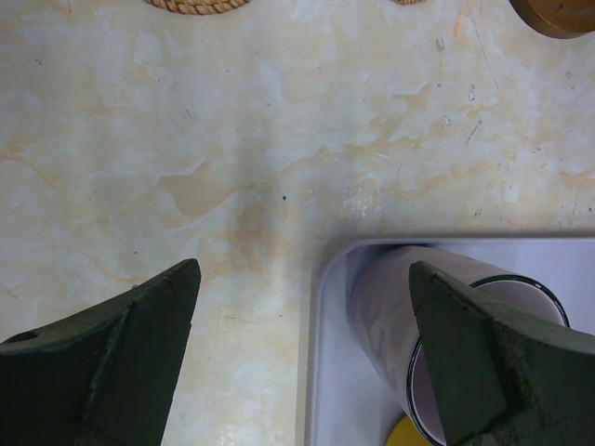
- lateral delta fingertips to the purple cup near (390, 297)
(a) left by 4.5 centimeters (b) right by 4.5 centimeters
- b
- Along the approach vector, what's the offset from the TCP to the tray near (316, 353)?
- 0.7 centimeters.
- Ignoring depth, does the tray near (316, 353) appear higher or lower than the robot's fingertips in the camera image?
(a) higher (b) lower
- b
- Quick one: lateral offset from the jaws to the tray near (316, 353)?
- Right by 0.8 centimeters.
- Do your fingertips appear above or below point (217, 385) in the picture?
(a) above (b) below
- a
